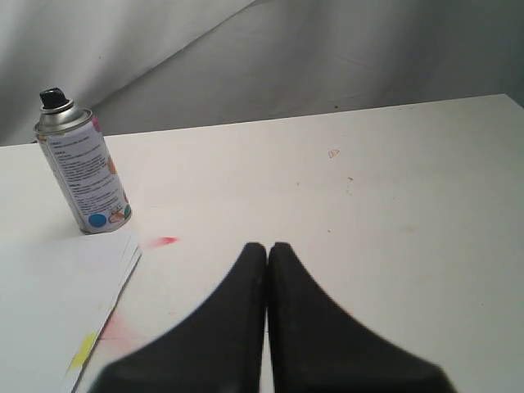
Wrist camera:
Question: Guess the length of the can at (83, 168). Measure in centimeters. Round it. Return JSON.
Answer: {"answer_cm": 17}

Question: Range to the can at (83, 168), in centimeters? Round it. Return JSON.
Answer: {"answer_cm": 42}

